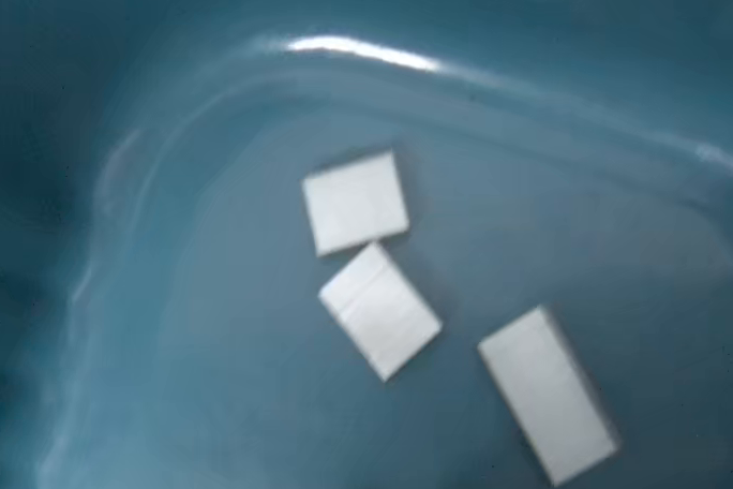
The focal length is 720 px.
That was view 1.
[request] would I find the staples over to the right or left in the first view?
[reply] right
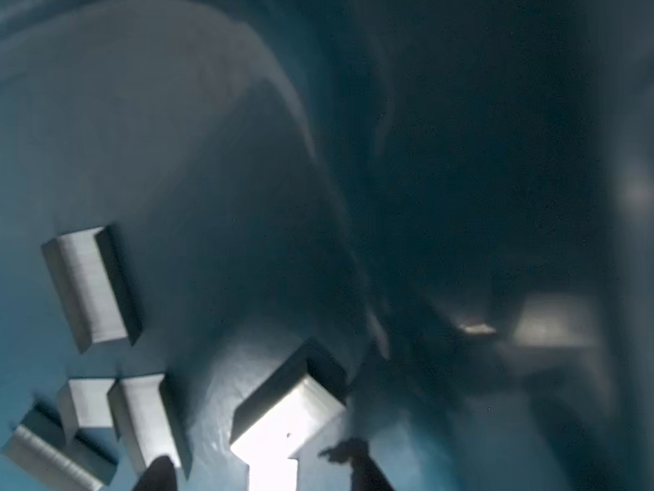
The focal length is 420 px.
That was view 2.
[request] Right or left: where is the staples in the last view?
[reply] left
